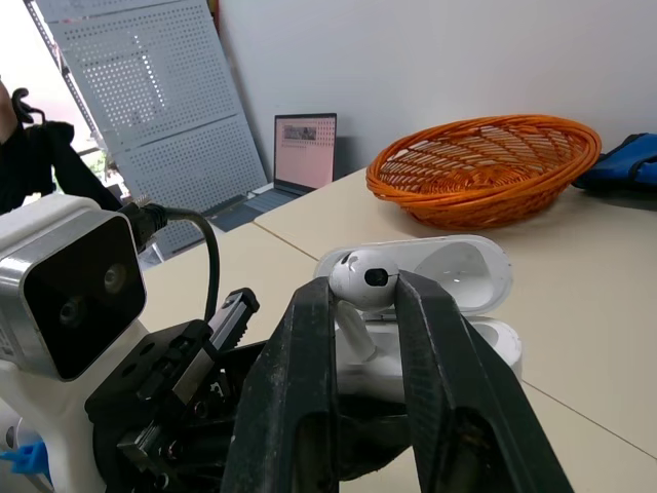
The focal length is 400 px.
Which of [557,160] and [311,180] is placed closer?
[557,160]

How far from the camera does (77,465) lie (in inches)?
4.70

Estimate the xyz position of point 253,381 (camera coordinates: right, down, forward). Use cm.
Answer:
(-1.3, 2.2, 6.5)

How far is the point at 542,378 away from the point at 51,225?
1.046 ft

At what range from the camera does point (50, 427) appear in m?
0.117

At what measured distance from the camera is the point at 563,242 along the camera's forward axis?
44.0cm

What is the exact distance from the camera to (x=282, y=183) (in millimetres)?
1185

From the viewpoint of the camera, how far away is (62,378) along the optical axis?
0.108 m

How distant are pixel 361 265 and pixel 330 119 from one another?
92.8 centimetres

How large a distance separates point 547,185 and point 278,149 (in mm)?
882

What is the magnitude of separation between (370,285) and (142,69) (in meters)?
1.462

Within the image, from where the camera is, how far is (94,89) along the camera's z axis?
1245 millimetres

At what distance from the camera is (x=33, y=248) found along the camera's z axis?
0.105 metres

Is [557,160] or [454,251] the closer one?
[454,251]

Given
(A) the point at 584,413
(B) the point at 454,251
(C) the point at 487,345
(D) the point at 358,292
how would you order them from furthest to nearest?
1. (A) the point at 584,413
2. (B) the point at 454,251
3. (D) the point at 358,292
4. (C) the point at 487,345

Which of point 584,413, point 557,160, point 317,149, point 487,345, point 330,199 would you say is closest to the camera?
point 487,345

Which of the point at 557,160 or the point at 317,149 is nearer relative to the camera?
the point at 557,160

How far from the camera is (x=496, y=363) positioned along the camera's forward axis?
0.066 meters

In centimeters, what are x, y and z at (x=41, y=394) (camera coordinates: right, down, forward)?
(-8.5, 4.3, 11.5)

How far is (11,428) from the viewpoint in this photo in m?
0.133

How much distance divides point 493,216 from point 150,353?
42.7cm

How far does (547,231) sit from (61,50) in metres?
1.397

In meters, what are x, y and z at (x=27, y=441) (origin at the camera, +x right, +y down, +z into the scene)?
(-0.099, 0.063, 0.129)
